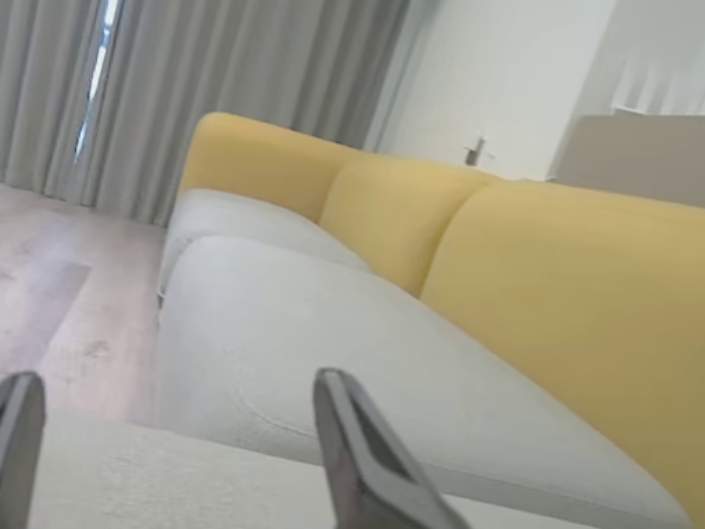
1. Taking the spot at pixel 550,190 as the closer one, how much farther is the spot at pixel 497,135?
0.88 m
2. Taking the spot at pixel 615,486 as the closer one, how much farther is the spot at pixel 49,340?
0.71 m
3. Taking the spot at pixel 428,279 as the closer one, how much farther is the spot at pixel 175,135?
1.75 m
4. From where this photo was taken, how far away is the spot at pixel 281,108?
3.70 m
